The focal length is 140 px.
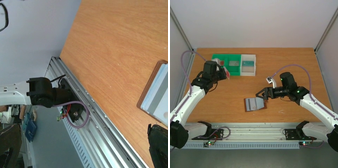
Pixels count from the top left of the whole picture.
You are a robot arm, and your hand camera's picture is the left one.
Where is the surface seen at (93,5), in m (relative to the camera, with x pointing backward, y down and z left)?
(-0.493, -0.283, -0.035)

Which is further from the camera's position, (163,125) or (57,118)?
(57,118)

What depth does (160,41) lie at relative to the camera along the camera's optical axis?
0.894ft

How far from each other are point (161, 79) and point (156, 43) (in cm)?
8.2

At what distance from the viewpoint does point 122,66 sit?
13.53 inches

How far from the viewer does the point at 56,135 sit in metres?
0.56

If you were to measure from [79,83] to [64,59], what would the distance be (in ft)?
0.60

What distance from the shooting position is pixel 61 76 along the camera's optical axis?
22.70 inches

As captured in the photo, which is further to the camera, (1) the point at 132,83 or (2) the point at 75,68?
(2) the point at 75,68

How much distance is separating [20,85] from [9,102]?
0.06m

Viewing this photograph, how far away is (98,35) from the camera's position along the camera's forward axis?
43.9 centimetres

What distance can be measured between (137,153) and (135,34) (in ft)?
0.86

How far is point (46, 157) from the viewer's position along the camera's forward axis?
59.8 centimetres

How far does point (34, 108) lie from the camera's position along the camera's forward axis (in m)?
0.82

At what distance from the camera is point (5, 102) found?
40.4 cm

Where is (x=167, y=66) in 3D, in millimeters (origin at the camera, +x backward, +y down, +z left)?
(-242, -32, -148)

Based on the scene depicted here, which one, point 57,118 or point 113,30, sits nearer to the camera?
point 113,30
